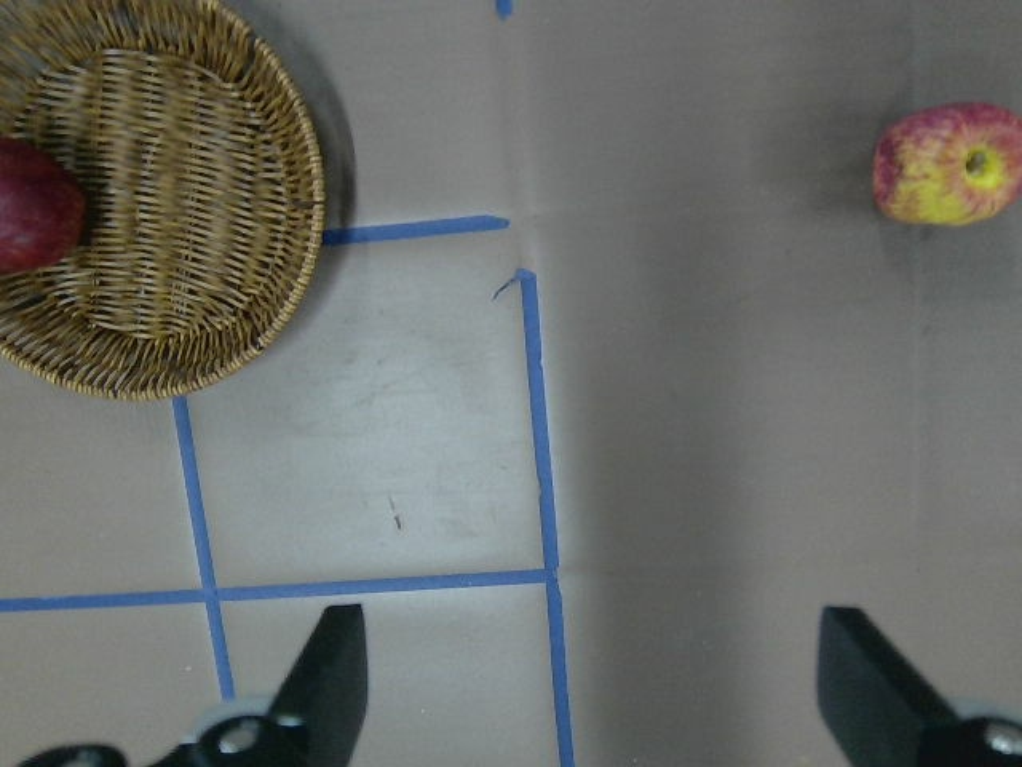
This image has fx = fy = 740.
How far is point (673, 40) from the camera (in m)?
0.434
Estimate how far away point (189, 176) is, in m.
0.453
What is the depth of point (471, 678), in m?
0.506
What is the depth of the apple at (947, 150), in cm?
37.6
